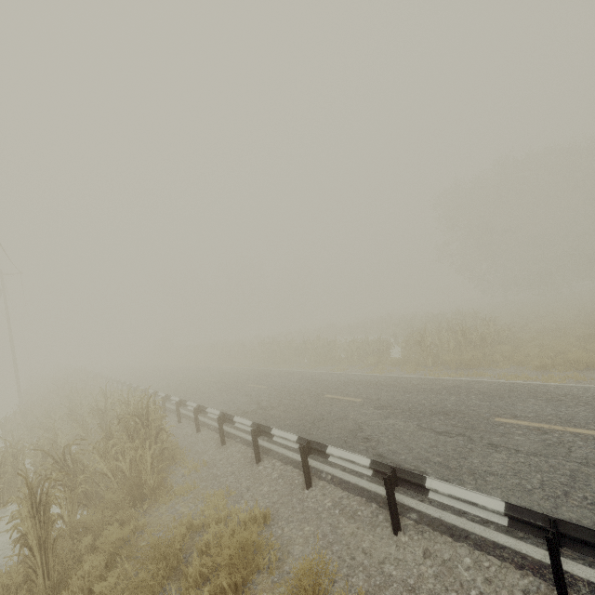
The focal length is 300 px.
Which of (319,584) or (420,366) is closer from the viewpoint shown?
(319,584)

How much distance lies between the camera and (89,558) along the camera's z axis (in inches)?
193

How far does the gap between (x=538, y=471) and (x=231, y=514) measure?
220 inches

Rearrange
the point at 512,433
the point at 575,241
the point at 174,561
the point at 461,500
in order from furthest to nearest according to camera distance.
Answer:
the point at 575,241
the point at 512,433
the point at 174,561
the point at 461,500

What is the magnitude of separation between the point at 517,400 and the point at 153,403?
10.7m

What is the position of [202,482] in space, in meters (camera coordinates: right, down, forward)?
(-2.32, 4.49, 7.24)

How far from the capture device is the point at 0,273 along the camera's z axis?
2744cm

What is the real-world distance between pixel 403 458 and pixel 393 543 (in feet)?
6.67

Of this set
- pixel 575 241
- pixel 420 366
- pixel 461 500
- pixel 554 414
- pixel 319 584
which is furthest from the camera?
pixel 575 241

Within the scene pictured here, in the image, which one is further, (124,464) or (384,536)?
(124,464)

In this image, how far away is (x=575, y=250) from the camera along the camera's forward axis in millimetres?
30188

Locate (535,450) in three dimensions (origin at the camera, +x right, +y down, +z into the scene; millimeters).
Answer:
(4565, 2928, 5695)

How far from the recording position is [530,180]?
32188 millimetres

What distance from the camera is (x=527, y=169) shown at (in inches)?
1374

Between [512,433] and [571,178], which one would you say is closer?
[512,433]

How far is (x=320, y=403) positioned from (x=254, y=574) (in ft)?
21.5

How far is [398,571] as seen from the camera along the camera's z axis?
3.99 m

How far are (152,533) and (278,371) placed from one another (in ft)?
44.1

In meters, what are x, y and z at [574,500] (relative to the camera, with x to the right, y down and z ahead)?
(4.07, 2.99, 4.38)

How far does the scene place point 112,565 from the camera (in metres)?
5.07

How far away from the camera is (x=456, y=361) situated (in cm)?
1421

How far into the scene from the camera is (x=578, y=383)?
925cm
